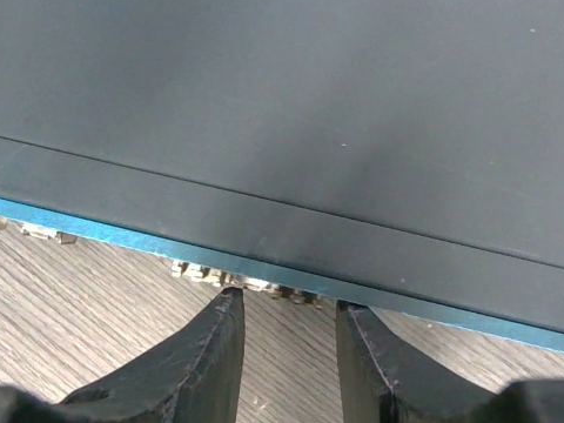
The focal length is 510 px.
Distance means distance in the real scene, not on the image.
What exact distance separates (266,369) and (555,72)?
123mm

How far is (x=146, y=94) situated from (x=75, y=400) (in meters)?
0.085

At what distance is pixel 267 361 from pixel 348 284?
5.6 centimetres

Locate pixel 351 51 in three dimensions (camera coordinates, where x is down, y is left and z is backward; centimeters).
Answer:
(-4.1, -1.8, -13.3)

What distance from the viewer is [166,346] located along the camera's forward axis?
100 millimetres

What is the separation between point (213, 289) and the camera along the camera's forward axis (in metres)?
0.173

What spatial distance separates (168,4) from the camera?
138 mm

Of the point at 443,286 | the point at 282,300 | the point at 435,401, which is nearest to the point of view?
the point at 435,401

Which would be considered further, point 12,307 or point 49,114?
point 12,307

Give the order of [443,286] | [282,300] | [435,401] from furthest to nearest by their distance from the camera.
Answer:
1. [282,300]
2. [443,286]
3. [435,401]

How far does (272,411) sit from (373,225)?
7.9 centimetres

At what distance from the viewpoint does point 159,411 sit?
0.205ft

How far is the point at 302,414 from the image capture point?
0.545 feet

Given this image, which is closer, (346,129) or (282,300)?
(346,129)

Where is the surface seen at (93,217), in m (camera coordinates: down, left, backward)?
(0.002, 0.049, -0.135)

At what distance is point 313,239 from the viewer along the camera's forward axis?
13.0 cm

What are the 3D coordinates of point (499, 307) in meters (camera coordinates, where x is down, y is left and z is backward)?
(0.024, -0.055, -0.125)

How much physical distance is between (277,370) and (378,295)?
58mm

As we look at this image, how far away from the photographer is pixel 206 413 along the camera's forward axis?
0.275 ft

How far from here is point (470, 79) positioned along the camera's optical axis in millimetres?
129

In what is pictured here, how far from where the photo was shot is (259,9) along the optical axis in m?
0.136

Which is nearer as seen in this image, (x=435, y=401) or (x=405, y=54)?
(x=435, y=401)

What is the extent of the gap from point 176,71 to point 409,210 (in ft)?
0.231
